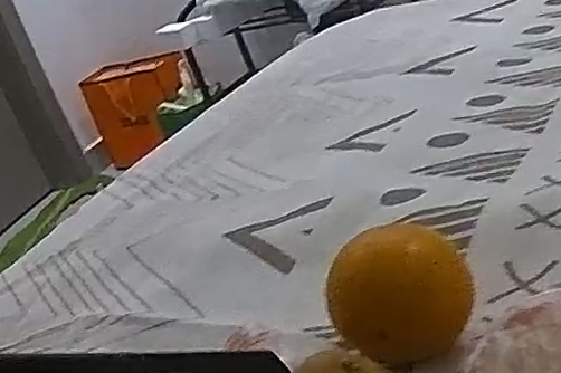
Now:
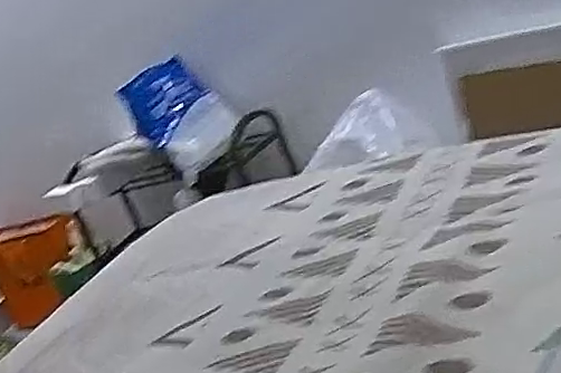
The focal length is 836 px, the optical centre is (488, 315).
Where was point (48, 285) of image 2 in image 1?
[152, 124]
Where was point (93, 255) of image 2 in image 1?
[203, 94]
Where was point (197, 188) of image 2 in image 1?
[318, 31]
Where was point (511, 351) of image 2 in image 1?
out of view
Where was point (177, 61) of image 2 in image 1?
out of view
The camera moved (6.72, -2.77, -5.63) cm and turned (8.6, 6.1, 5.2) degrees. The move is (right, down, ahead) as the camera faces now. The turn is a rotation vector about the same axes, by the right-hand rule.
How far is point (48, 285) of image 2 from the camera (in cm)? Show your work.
Match in image 1: (152, 124)
Lens distortion: too large to triangulate
Estimated depth ~ 233.8 cm
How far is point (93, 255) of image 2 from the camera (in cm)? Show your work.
Match in image 1: (203, 94)
Lens distortion: too large to triangulate
Estimated depth ~ 215.9 cm
